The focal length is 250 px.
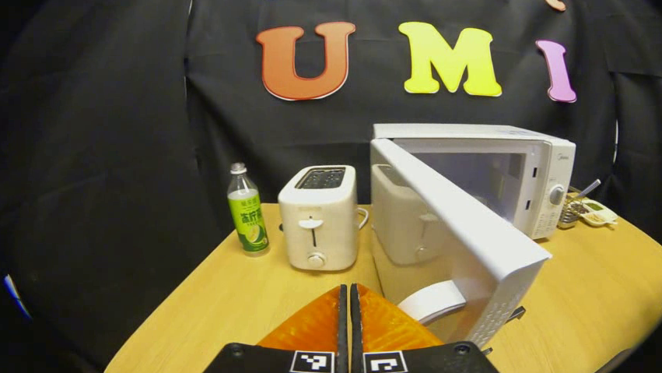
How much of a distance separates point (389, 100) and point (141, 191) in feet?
2.571

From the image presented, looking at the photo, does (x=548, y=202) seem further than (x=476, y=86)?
No

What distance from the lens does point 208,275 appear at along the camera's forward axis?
15.49 inches

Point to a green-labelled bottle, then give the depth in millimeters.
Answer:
(246,209), 434 millimeters

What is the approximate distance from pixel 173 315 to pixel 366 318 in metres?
0.360

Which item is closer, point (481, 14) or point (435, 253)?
point (435, 253)

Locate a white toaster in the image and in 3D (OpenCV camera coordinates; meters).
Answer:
[318, 217], at (-0.019, 0.053, 0.369)

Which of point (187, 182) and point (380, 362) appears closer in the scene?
point (380, 362)

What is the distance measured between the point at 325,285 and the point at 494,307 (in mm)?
321

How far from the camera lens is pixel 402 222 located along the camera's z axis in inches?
8.31

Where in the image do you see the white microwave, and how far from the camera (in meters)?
[544,167], 0.324 meters

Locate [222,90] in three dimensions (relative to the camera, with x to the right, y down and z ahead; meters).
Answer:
(-0.338, -0.325, 0.659)

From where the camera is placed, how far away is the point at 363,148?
0.714 m

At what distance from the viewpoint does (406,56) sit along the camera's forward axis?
0.633m

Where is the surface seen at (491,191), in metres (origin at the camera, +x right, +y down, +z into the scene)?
(0.365, 0.015, 0.485)

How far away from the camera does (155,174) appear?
1.931ft

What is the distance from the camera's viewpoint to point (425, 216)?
0.153m

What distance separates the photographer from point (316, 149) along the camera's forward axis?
719 mm

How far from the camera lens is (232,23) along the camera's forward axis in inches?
23.46

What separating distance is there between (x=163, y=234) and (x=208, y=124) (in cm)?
40.7
